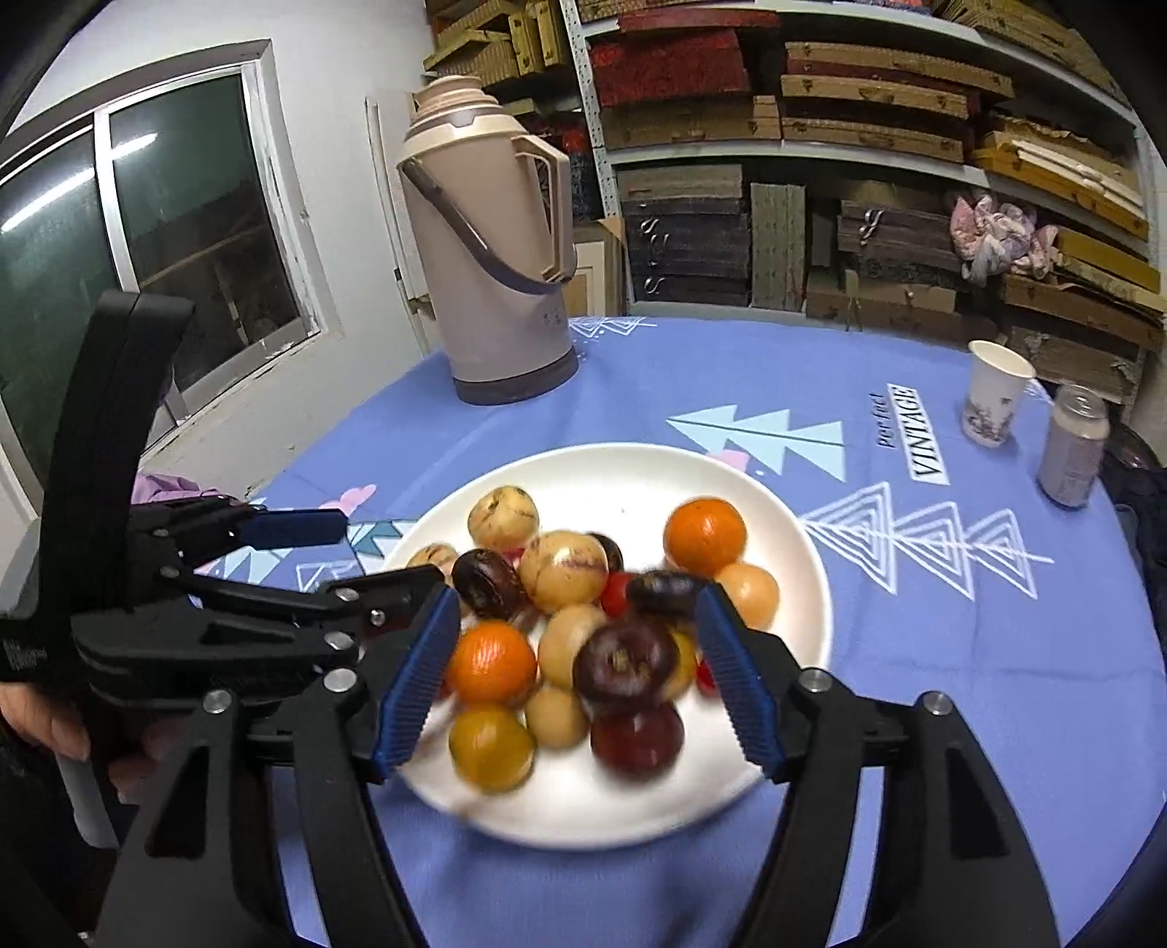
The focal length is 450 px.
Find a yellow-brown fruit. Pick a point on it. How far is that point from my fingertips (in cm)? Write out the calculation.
Where the fingertips would meet: at (580, 604), depth ≈ 12.9 cm
Yellow-brown fruit: at (563, 569), depth ≈ 21.3 cm
Forward = object depth - fingertip depth = 21.3 - 12.9 = 8.4 cm
Right of the fingertips ≈ -0.7 cm
Down from the fingertips ≈ 0.7 cm
Distance = sqrt(forward^2 + right^2 + down^2) = sqrt(8.4^2 + (-0.7)^2 + 0.7^2) = 8.5 cm
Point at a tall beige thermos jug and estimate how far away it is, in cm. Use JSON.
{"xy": [496, 241], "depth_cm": 39.7}
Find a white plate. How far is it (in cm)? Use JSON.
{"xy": [642, 467], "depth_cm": 31.3}
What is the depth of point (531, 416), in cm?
46.0
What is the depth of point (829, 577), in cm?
23.8
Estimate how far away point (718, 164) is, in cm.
101.3
